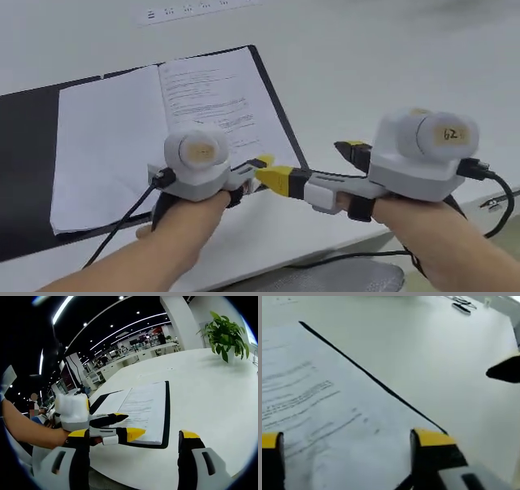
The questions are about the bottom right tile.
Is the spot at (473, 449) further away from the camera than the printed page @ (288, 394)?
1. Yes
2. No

1

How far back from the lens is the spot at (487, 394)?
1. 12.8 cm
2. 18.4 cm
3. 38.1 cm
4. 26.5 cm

4

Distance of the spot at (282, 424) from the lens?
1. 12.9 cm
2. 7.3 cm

1

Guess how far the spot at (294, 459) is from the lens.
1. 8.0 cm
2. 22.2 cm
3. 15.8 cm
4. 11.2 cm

4

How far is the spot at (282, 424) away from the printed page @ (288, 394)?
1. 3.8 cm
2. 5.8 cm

1

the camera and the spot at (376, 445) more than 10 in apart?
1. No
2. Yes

1

